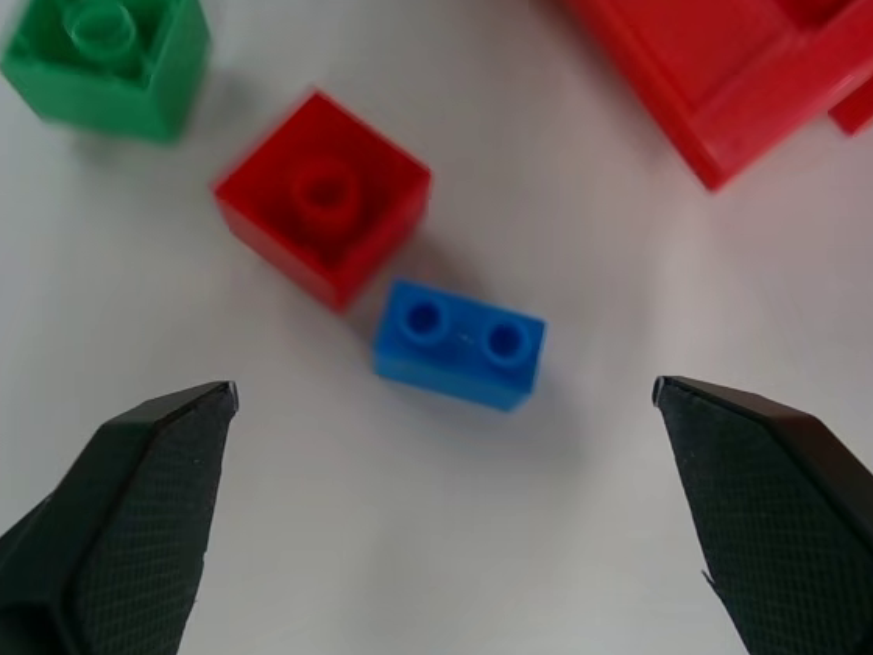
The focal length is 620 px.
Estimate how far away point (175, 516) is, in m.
0.077
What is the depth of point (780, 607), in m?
0.071
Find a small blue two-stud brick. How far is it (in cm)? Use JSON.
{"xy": [459, 345], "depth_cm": 12.4}
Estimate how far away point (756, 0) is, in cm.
12.2
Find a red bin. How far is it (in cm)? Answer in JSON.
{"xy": [741, 69], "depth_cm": 12.4}
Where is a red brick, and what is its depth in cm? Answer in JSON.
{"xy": [323, 198], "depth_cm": 13.3}
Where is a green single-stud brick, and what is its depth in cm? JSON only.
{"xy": [106, 41], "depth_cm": 13.4}
